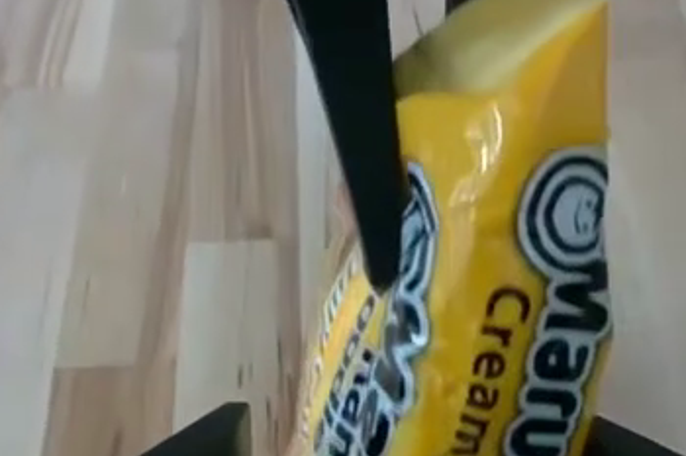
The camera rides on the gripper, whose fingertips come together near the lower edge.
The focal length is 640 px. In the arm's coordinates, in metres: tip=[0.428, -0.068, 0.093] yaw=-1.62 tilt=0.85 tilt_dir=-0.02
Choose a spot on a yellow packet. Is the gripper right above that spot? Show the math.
Yellow packet: pixel (451, 376)
Where the gripper would land: (408, 435)
Error right in the image: about 0.005 m
Error up in the image: about -0.003 m
Image right, in the arm's axes = (cos(yaw), sin(yaw)) = (cos(-1.62), sin(-1.62)) = (-0.049, -0.999)
Image up, in the arm's axes = (-sin(yaw), cos(yaw)) = (0.999, -0.049)
Move = error right * image right + error up * image up = 0.005 * (-0.049, -0.999) + (-0.003) * (0.999, -0.049) = (-0.003, -0.005) m
Goal = tip + move = (0.428, -0.068) + (-0.003, -0.005) = (0.425, -0.073) m
Length of the move = sqrt((-0.003)^2 + (-0.005)^2) = 0.006 m
Lined up (within 0.02 m)? 0.006 < 0.02, so yes
